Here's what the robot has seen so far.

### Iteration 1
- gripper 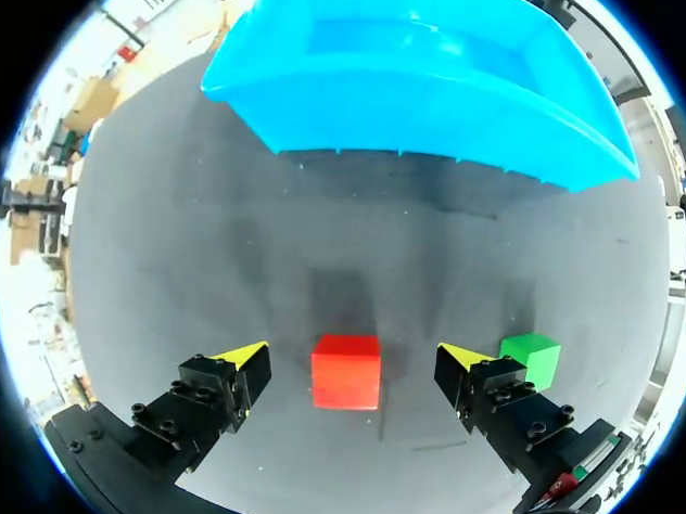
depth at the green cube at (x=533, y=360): 8.1cm
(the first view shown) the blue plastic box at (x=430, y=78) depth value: 5.1cm
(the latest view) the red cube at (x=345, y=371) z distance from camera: 8.9cm

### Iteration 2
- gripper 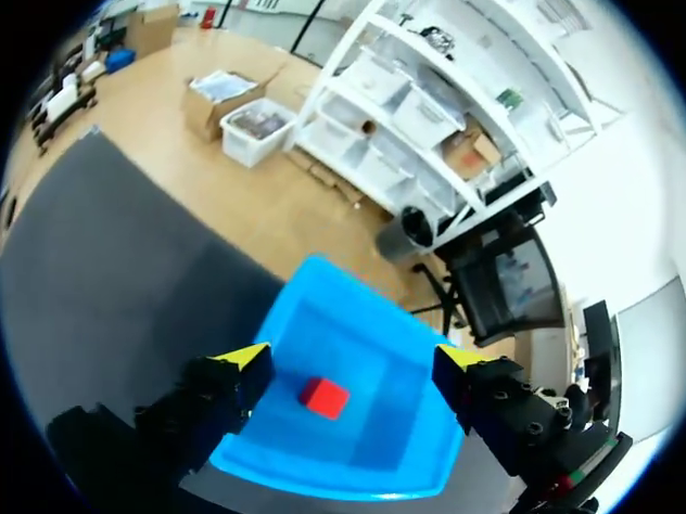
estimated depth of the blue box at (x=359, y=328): 22.8cm
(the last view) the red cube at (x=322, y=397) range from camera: 16.4cm
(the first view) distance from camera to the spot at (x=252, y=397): 8.0cm

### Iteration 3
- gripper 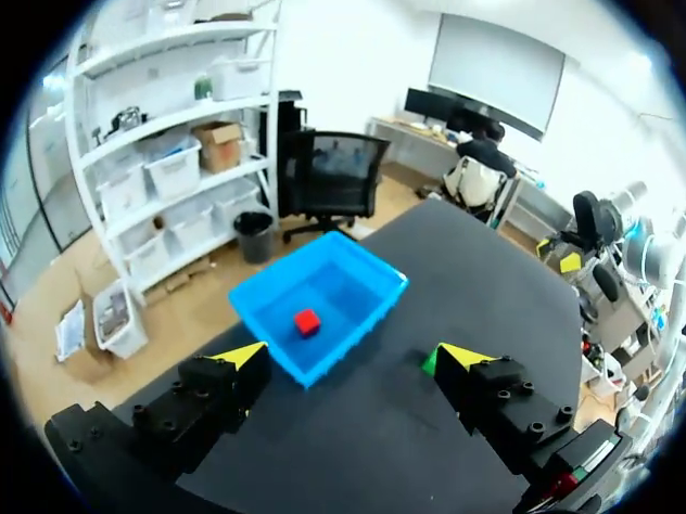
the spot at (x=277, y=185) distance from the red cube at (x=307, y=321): 130.6cm
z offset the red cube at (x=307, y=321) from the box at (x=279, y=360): 8.4cm
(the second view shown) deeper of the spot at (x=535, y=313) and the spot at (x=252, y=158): The spot at (x=252, y=158)
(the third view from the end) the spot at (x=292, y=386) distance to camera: 11.8cm

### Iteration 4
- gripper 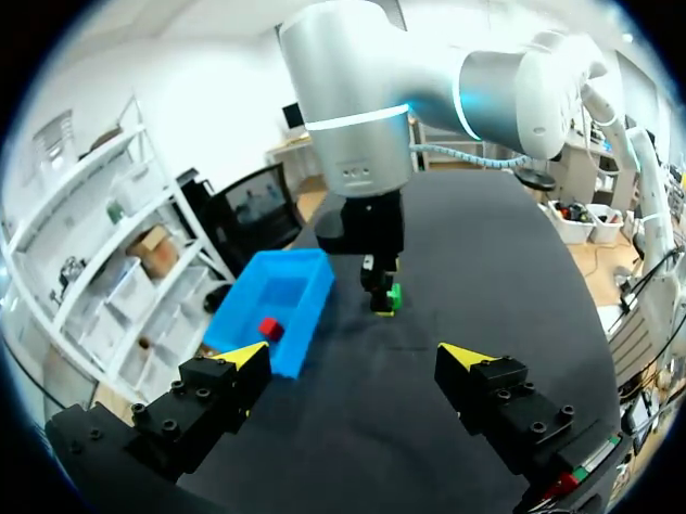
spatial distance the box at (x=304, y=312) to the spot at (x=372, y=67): 31.7cm
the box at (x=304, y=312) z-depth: 33.5cm

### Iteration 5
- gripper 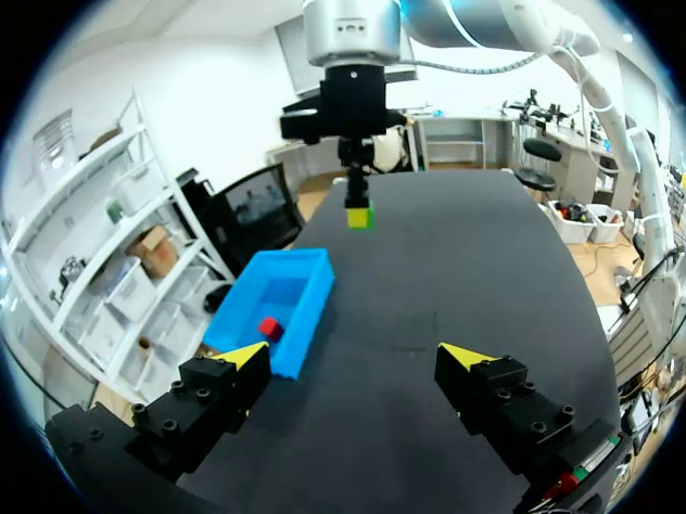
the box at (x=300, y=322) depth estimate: 32.3cm
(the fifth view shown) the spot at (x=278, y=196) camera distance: 119.8cm
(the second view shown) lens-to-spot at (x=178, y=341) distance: 15.0cm
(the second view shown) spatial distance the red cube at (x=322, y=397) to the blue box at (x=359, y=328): 8.5cm
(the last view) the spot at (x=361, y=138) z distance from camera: 20.3cm
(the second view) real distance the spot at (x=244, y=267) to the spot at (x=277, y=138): 115.0cm
